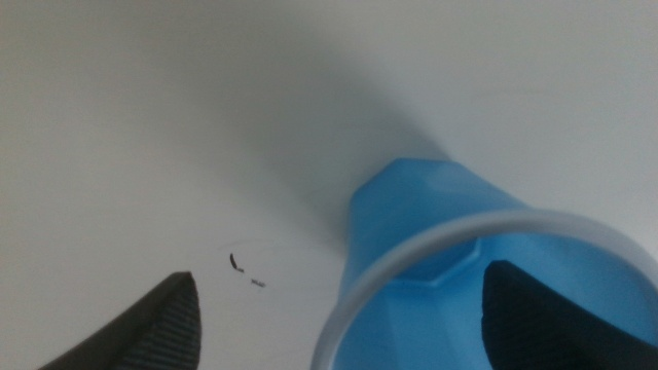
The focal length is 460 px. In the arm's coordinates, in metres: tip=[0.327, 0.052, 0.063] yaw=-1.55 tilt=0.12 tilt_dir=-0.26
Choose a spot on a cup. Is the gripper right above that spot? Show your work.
Cup: at (412, 222)
Where the gripper would land: (338, 232)
Gap right in the image ≈ 0.025 m
Gap up in the image ≈ 0.004 m
Image right, in the arm's axes = (cos(yaw), sin(yaw)) = (cos(-1.55), sin(-1.55)) = (0.021, -1.000)
Image up, in the arm's axes = (-sin(yaw), cos(yaw)) = (1.000, 0.021)
Move = gap right × image right + gap up × image up = 0.025 × (0.021, -1.000) + 0.004 × (1.000, 0.021) = (0.005, -0.025) m
Target = tip + move = (0.327, 0.052) + (0.005, -0.025) = (0.332, 0.027) m
Length of the move = √(0.005² + (-0.025)²) = 0.025 m
Lined up (within 0.02 m)? 0.025 ≥ 0.02, so no
